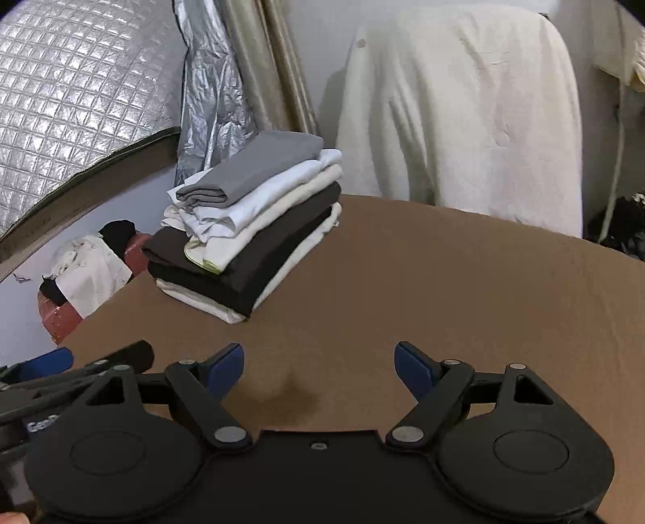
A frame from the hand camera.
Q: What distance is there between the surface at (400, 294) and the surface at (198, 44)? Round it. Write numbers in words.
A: one hundred twenty-seven centimetres
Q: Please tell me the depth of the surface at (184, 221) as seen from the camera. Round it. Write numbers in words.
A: forty-nine centimetres
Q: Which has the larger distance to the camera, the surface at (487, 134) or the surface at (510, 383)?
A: the surface at (487, 134)
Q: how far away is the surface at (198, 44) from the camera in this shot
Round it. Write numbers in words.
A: eighty-nine centimetres
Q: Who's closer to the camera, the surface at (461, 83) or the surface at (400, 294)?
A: the surface at (400, 294)
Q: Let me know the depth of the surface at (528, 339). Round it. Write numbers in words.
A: thirty-five centimetres
